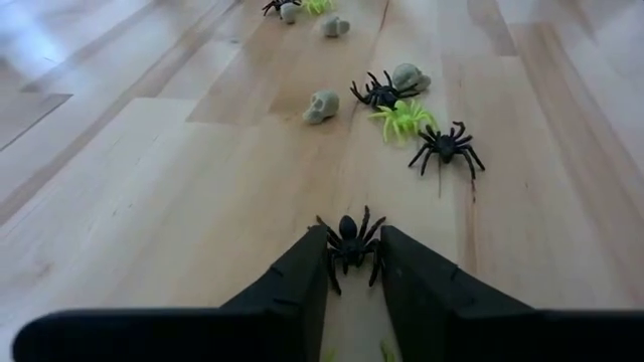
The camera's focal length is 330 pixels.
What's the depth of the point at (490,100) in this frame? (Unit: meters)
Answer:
~0.16 meters
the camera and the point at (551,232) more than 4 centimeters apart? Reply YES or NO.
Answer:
YES
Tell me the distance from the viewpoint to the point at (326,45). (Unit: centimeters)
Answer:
~22 centimeters
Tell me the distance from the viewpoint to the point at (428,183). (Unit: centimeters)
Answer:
~13 centimeters
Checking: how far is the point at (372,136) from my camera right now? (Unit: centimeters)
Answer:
~15 centimeters
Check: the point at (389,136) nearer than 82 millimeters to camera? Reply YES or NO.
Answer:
NO
